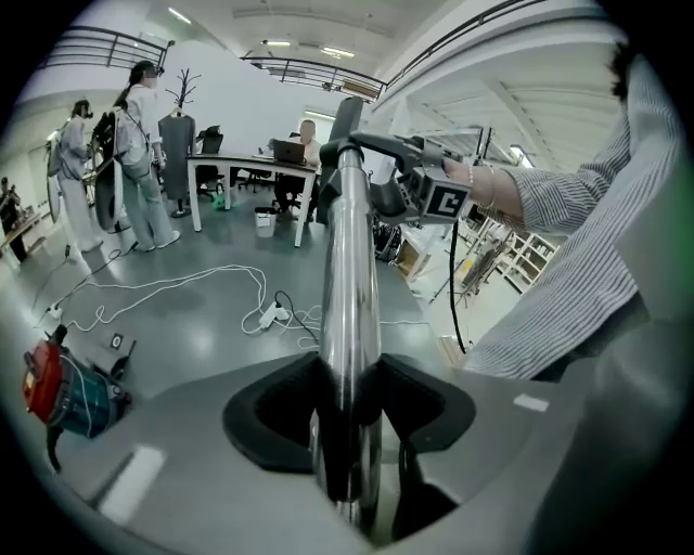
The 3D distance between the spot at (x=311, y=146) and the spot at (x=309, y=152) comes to 0.09m.
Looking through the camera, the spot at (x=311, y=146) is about 1.62m away.
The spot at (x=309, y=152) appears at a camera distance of 1.61m.
